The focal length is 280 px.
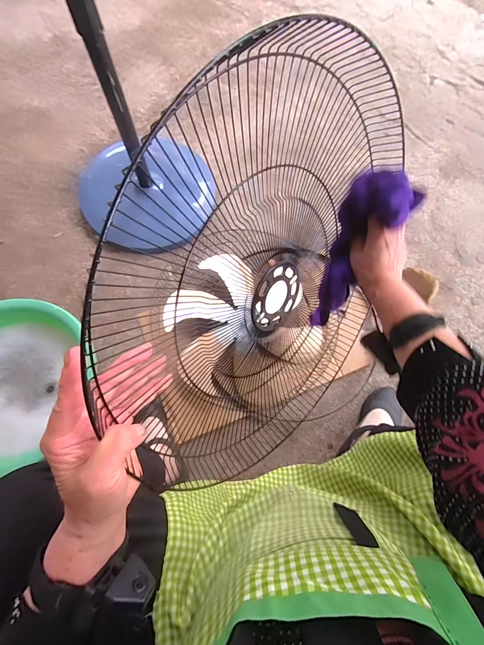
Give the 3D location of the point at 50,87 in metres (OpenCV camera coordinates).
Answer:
(-0.726, -0.892, 1.058)

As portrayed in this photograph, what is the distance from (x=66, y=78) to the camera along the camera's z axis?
1.073 metres

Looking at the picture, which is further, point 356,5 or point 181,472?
point 356,5

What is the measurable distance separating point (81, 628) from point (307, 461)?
1.942 ft

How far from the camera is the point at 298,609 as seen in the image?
0.591 ft

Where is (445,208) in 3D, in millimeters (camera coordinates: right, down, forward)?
(684, -383, 936)

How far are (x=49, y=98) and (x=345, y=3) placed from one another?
4.250 ft

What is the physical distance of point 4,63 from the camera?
1.076m

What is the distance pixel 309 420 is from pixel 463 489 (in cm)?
51.5

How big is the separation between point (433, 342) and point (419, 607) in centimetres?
23.2

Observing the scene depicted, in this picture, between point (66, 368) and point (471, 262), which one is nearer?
point (66, 368)

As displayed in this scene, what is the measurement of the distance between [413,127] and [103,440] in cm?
135.4

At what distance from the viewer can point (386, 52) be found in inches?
44.67

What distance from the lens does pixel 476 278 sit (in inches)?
33.93

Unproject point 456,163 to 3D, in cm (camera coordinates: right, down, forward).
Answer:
(76.8, -56.9, 100.1)

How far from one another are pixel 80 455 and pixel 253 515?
0.287m

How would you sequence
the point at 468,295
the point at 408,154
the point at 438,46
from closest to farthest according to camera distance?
the point at 468,295, the point at 408,154, the point at 438,46

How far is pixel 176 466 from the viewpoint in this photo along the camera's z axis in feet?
2.103

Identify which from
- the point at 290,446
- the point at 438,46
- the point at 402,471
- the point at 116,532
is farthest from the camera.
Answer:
the point at 438,46

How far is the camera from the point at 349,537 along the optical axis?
312 millimetres

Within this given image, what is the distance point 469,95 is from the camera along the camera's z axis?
1.100 metres

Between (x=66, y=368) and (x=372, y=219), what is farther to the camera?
(x=372, y=219)

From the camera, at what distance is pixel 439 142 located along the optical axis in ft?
3.343
